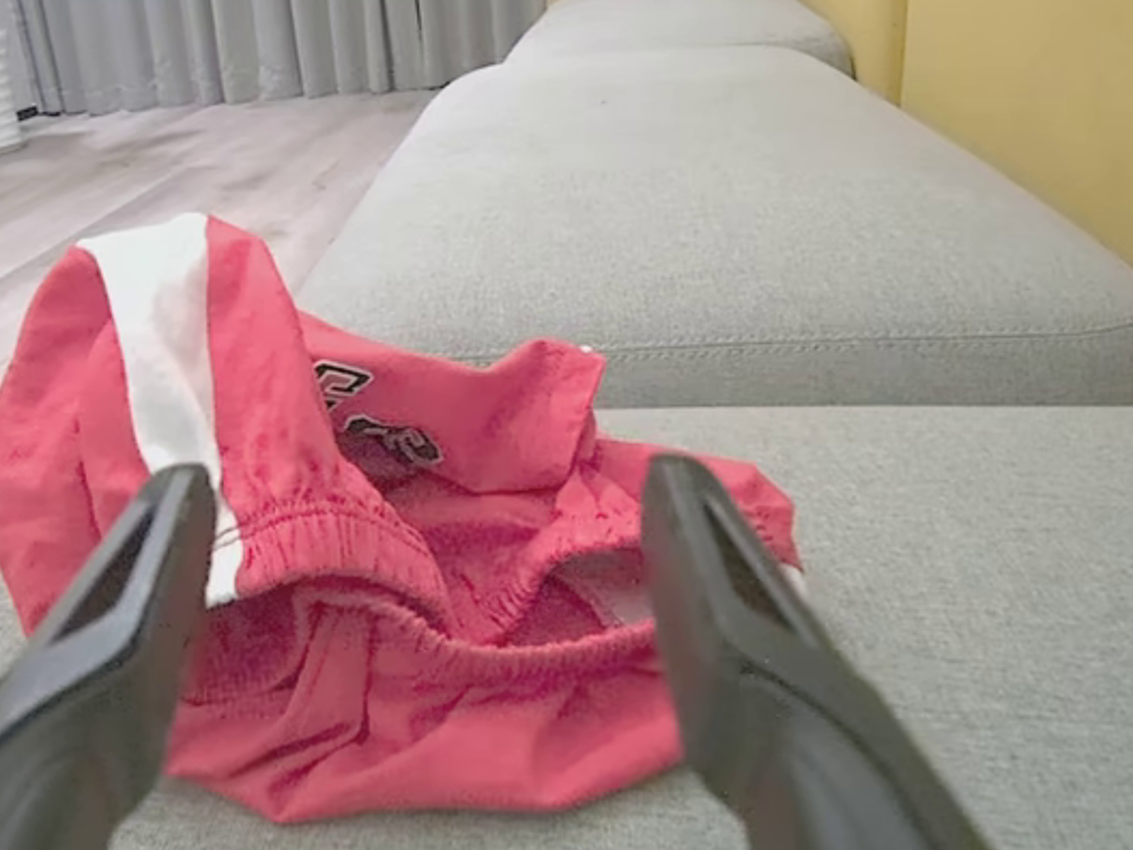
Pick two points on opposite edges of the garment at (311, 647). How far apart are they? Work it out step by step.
Physical size: about 12.2 cm
Endpoints: (255, 808), (414, 355)
Size in the image = sqrt((414 - 255)^2 + (808 - 355)^2) = 480 px
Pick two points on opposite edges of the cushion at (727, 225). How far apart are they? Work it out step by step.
Physical size: about 51.2 cm
Endpoints: (347, 225), (1069, 225)
Size in the image = 1069 - 347 = 722 px
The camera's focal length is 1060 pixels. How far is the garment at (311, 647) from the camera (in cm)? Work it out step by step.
Depth = focal length * physical size / size in the image = 1060 * 12.2 / 480 = 26.9 cm
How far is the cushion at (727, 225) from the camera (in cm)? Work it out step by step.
Depth = focal length * physical size / size in the image = 1060 * 51.2 / 722 = 75.2 cm
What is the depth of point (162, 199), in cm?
254.0
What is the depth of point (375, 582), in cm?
24.6
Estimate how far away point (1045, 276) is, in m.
0.623
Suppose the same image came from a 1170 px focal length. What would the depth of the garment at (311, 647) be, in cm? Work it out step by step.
Depth = focal length * physical size / size in the image = 1170 * 12.2 / 480 = 29.7 cm
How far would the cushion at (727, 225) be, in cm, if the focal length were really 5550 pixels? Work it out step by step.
Depth = focal length * physical size / size in the image = 5550 * 51.2 / 722 = 393.6 cm
